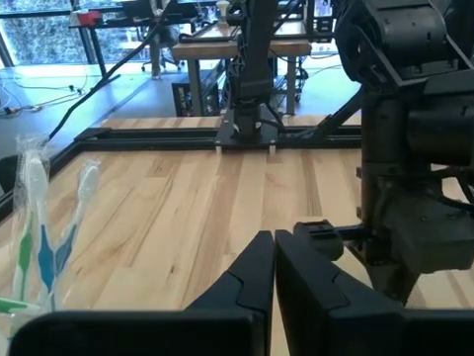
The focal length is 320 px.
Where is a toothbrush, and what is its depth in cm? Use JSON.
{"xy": [37, 181], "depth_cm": 25.4}
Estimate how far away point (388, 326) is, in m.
0.039
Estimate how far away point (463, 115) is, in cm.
19.1
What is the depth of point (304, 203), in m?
0.484
